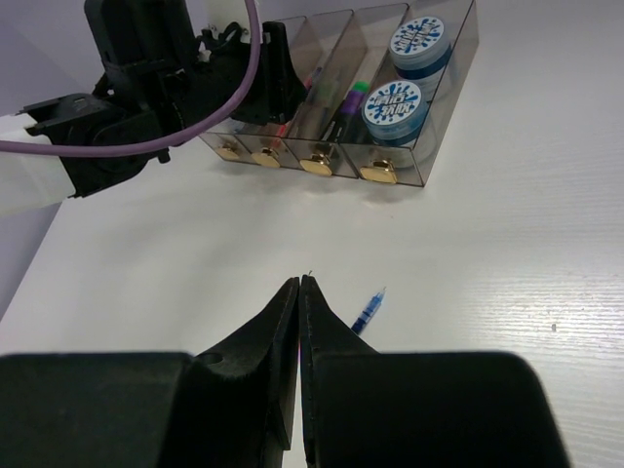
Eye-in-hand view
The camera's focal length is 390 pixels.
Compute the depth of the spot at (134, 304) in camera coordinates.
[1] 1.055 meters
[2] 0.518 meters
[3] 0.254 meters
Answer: 2
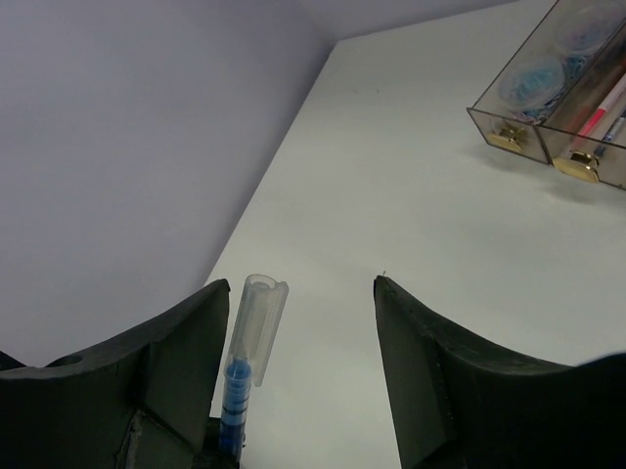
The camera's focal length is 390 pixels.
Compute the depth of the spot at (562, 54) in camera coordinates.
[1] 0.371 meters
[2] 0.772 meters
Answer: 1
